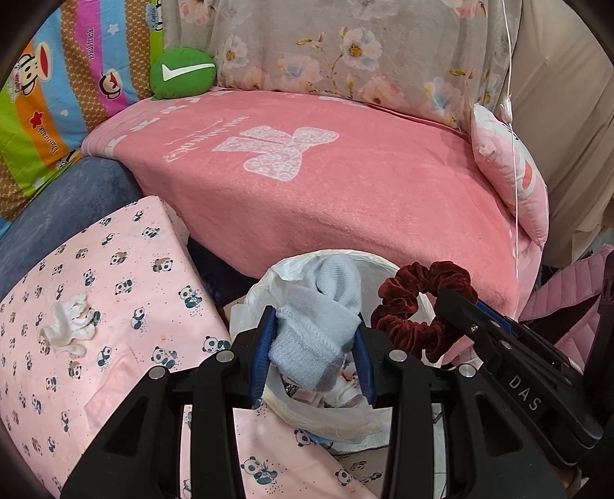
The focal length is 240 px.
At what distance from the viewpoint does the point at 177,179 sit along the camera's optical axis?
43.2 centimetres

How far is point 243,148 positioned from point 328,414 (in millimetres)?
493

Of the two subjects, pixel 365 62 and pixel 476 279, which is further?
pixel 365 62

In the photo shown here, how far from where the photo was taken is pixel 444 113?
0.665 meters

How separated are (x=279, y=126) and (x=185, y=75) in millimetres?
751

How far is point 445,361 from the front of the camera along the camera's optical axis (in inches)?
15.92

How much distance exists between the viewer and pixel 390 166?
1.525ft

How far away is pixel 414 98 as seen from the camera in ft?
2.206

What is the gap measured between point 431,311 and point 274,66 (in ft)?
3.449

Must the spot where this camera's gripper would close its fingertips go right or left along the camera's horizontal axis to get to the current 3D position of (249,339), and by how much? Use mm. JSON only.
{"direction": "left", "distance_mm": 25}

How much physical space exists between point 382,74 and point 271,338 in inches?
36.21

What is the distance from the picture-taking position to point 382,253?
0.353m

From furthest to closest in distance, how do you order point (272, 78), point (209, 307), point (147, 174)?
point (272, 78) > point (147, 174) > point (209, 307)

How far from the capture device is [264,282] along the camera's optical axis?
0.284m

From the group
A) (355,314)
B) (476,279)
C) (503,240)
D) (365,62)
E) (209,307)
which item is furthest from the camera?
(365,62)

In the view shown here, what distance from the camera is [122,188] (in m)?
0.563

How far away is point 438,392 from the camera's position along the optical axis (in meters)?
0.060

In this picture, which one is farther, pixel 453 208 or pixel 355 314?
pixel 453 208

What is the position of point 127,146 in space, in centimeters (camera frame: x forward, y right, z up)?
(49.0, -54.9, 31.4)

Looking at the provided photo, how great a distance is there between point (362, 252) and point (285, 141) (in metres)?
0.324

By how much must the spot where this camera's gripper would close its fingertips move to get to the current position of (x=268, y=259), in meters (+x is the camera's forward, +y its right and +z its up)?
(0.323, -0.086, 0.019)

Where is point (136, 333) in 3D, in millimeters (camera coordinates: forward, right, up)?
(230, -228, -105)

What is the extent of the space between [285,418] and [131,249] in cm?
34.9

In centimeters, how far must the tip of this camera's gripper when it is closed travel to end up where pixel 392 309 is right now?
5.6

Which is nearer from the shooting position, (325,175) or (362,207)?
(362,207)

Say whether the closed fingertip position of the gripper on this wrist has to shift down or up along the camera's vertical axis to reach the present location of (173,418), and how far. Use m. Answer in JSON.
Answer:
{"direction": "down", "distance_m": 0.018}

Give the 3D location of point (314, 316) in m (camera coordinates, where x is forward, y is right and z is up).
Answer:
(0.097, 0.001, -0.027)
